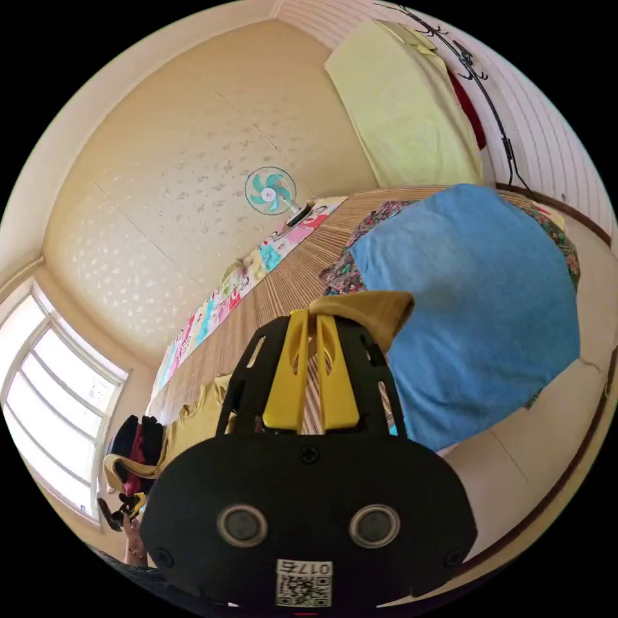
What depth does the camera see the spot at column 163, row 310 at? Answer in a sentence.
In camera coordinates, the spot at column 163, row 310 has a depth of 61.3 in.
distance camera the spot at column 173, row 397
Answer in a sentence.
The range from the camera to the spot at column 173, row 397 is 32.3 in.
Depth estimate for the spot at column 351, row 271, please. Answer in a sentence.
In camera coordinates, the spot at column 351, row 271 has a depth of 15.8 in.
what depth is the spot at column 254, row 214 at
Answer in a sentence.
The spot at column 254, row 214 appears at a camera distance of 56.0 in.
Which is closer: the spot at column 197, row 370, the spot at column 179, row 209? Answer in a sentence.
Between the spot at column 197, row 370 and the spot at column 179, row 209, the one that comes first in depth is the spot at column 197, row 370.
